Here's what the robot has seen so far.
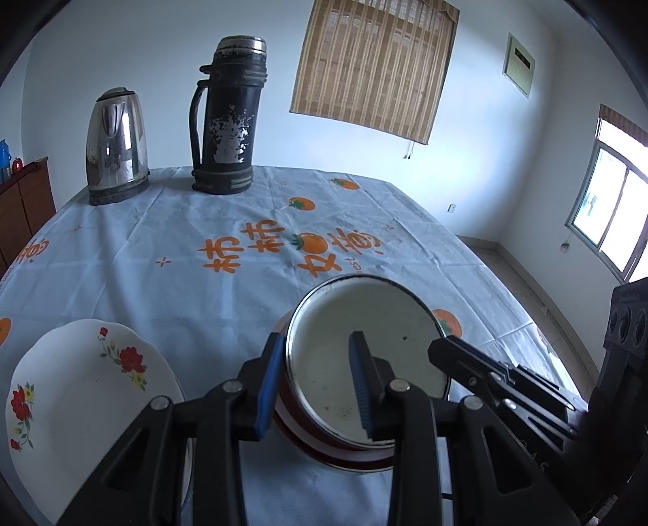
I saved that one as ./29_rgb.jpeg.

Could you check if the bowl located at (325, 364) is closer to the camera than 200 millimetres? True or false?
True

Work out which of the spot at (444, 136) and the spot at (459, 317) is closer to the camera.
The spot at (459, 317)

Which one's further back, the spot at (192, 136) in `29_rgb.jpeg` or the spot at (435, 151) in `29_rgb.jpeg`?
The spot at (435, 151) in `29_rgb.jpeg`

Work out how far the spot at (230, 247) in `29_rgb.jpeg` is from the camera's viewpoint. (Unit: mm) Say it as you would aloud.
Three hundred twenty-one millimetres

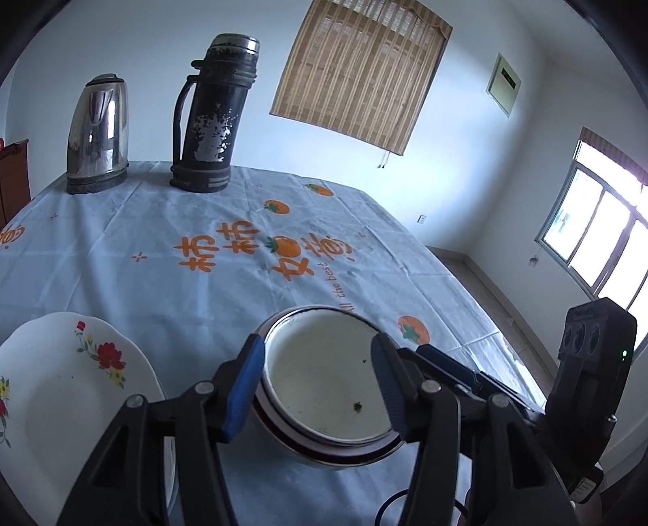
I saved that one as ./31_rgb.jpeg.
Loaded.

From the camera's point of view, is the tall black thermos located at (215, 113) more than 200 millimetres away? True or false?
True

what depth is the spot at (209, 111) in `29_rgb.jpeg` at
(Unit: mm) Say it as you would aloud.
Three hundred fifty-three millimetres

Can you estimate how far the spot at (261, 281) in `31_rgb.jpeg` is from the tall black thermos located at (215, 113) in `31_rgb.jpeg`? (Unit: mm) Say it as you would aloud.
Three hundred twenty-four millimetres

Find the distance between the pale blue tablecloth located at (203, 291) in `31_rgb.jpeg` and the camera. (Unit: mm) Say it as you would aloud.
Two hundred forty-eight millimetres

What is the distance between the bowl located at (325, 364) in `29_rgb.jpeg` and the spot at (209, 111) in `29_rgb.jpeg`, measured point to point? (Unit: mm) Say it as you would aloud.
Four hundred sixty-six millimetres

